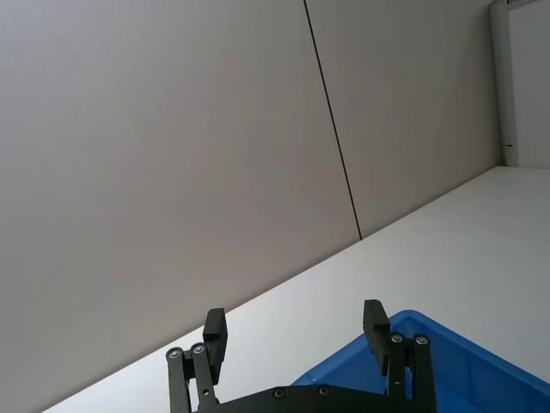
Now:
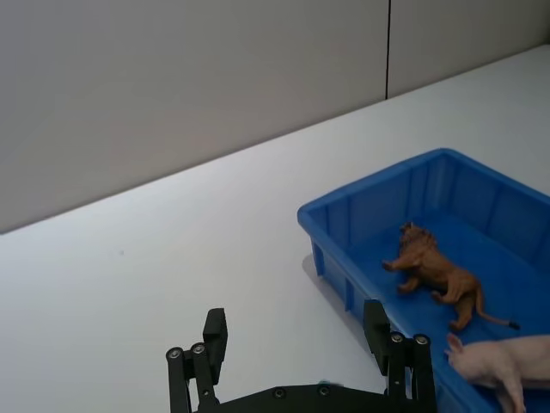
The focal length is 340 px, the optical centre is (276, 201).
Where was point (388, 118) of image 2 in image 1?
[364, 260]
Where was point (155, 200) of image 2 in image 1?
[134, 388]
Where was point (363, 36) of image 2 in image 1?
[326, 190]
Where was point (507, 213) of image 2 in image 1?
[485, 383]
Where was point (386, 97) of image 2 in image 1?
[360, 237]
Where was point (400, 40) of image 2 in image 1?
[360, 186]
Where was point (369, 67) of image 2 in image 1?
[337, 214]
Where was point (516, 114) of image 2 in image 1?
[484, 241]
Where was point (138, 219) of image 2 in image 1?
out of view
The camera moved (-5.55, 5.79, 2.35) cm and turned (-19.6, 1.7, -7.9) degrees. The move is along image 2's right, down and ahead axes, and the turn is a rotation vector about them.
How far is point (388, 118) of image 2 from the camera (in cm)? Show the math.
Same point in image 1: (364, 260)
Lens distortion: small
With the camera's turn undone = (364, 260) rotated by (19.6, -1.7, 7.9) degrees = (352, 154)
Disparity in x = 352 - 388 = -36 px
Pixels from centre = 352 - 276 = 76 px
Depth = (focal length * move right - pixels from centre * move ahead) / disparity = (340 * (-5.55) - 76 * 2.35) / (-36) = (-1887 - 178.6) / (-36) = -2065.6 / (-36) = 57.4 cm
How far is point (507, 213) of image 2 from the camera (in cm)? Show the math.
Same point in image 1: (485, 383)
Lens distortion: small
With the camera's turn undone = (485, 383) rotated by (19.6, -1.7, 7.9) degrees = (432, 273)
Disparity in x = 432 - 507 = -75 px
Pixels from centre = 432 - 276 = 156 px
Depth = (focal length * move right - pixels from centre * move ahead) / disparity = (340 * (-5.55) - 156 * 2.35) / (-75) = (-1887 - 366.6) / (-75) = -2253.6 / (-75) = 30.0 cm
